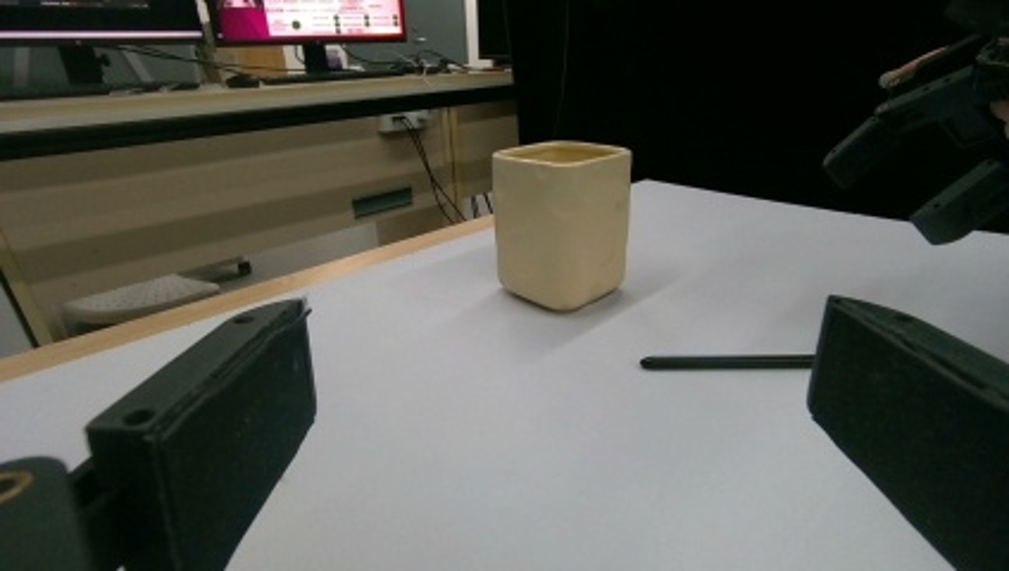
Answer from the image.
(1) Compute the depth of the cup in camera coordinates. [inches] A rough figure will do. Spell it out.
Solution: Thirteen inches.
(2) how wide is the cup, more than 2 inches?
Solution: Yes.
